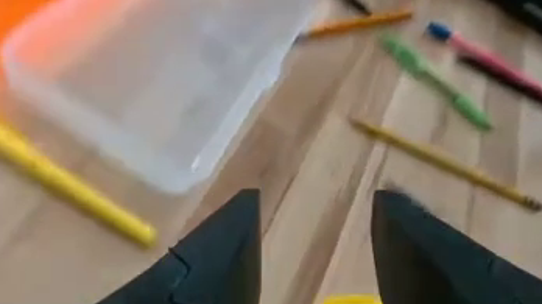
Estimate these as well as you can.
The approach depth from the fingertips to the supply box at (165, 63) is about 10.2 inches.
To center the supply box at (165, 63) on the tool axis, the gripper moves 3.6 inches left and 0.9 inches down.
